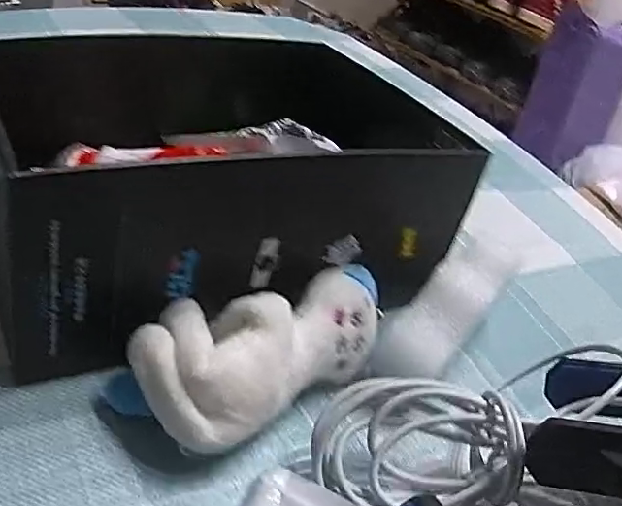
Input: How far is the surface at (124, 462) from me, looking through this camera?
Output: 15.4 centimeters.
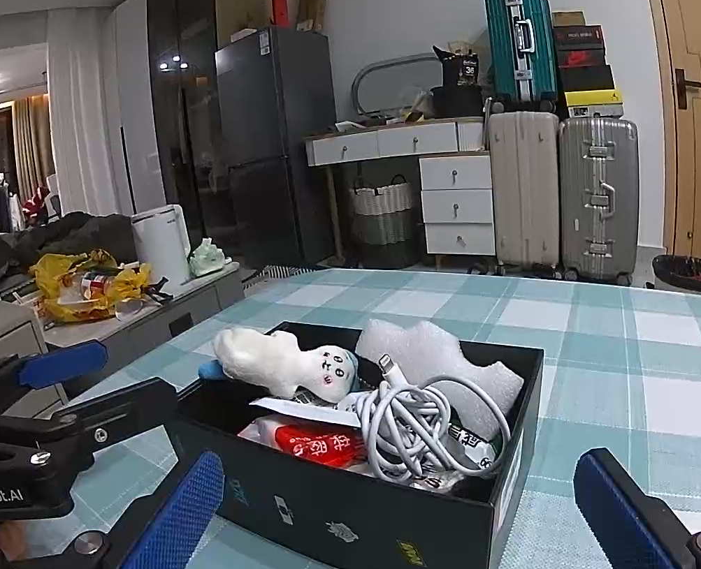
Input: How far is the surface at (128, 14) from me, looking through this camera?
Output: 265.2 centimeters.
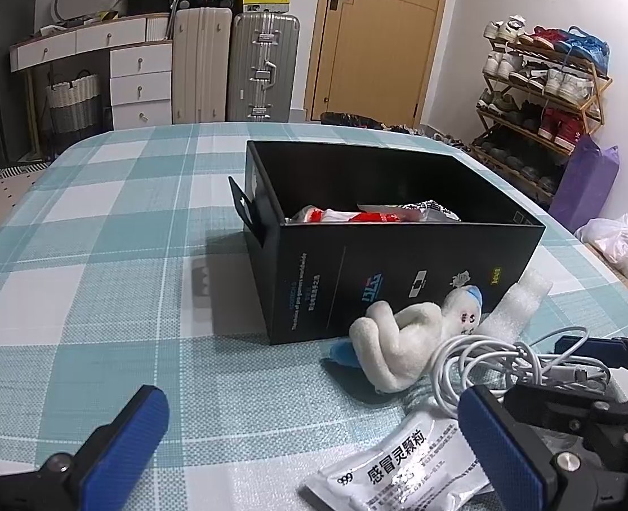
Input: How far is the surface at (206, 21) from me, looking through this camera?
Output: 140.7 centimeters.
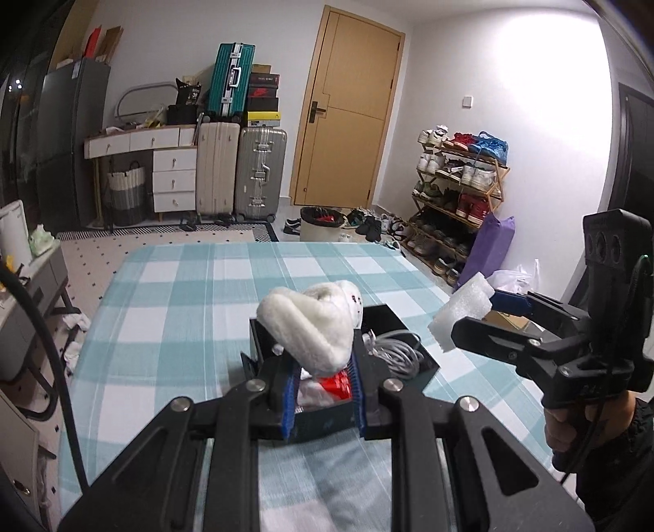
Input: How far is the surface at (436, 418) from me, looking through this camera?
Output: 6.6 centimeters.
